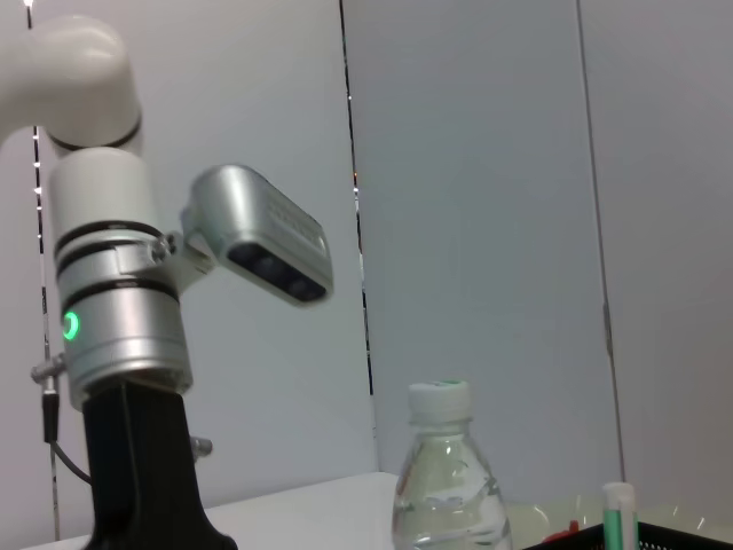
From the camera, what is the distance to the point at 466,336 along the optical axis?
2.641ft

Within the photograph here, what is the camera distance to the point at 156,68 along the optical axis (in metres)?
0.877

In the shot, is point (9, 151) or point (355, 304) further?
point (355, 304)

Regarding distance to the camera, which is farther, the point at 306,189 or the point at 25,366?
the point at 306,189

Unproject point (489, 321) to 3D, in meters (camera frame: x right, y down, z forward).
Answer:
(0.129, 0.050, 0.773)

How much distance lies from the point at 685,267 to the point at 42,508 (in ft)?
2.332

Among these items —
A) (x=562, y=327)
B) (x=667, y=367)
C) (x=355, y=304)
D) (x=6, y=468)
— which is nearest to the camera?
(x=667, y=367)

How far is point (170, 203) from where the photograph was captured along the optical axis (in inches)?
34.30

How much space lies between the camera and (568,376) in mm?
685

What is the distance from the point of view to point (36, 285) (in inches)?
31.38

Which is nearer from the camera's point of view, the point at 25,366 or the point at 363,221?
the point at 25,366

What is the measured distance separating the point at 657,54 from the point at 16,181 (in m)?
0.683

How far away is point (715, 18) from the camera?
0.548m

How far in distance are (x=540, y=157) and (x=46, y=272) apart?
0.565m

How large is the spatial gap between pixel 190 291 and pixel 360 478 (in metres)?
0.334

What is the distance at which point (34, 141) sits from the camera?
81.0 centimetres

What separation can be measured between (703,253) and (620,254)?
0.257ft

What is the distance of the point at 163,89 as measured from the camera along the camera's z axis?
87.9cm

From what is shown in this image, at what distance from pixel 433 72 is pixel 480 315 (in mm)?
299

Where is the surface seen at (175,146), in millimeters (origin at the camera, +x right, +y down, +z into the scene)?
(-250, -164, 880)

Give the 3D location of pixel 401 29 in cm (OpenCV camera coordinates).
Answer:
(3.5, -31.4, 88.7)

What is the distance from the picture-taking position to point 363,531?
2.326 ft

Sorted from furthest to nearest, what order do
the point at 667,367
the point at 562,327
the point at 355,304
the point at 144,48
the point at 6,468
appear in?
the point at 355,304, the point at 144,48, the point at 6,468, the point at 562,327, the point at 667,367
